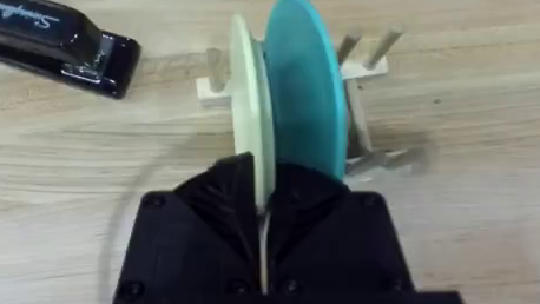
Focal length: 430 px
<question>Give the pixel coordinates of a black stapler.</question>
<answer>column 17, row 25</answer>
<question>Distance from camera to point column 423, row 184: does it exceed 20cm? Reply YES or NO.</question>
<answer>YES</answer>
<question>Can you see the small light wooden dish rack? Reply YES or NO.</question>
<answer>YES</answer>
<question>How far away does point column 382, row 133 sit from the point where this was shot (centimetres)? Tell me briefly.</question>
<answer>Point column 382, row 133 sits about 29.3cm away.</answer>
